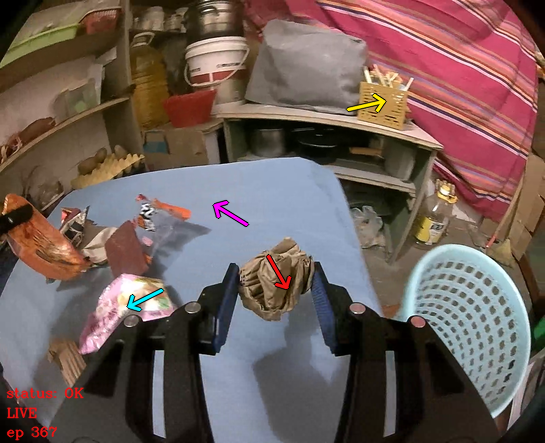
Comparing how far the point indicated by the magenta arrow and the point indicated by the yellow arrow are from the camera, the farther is the point indicated by the yellow arrow.
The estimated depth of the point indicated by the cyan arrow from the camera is fifteen centimetres.
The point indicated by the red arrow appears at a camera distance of eleven centimetres.
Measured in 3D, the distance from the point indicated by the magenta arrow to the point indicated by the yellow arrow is fifty-seven centimetres.
